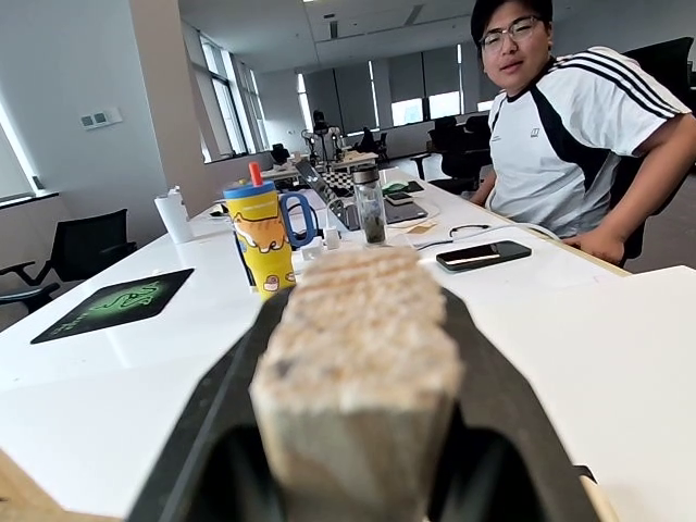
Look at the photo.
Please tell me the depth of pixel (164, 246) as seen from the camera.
Somewhere near 1.252 metres.
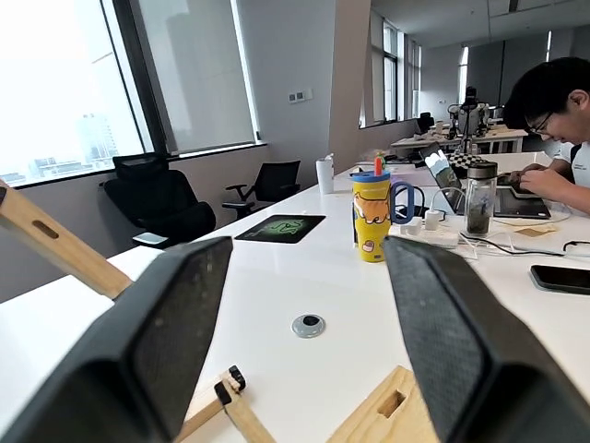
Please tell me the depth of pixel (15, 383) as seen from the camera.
Somewhere near 0.427 metres.
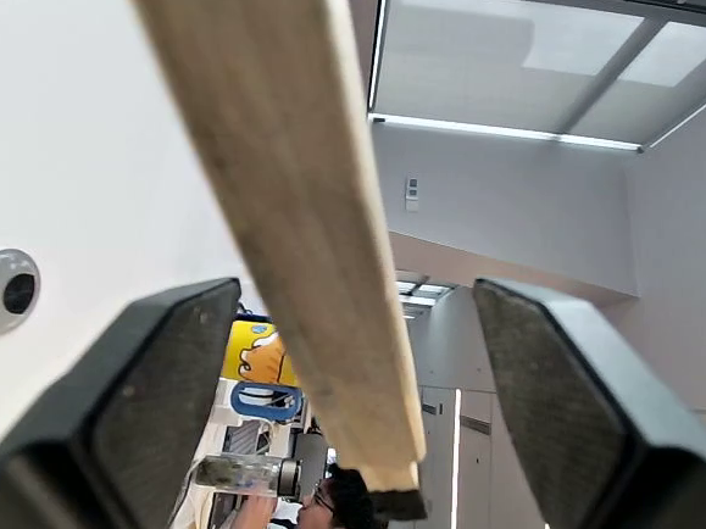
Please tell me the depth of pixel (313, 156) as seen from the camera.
Somewhere near 0.067 metres.
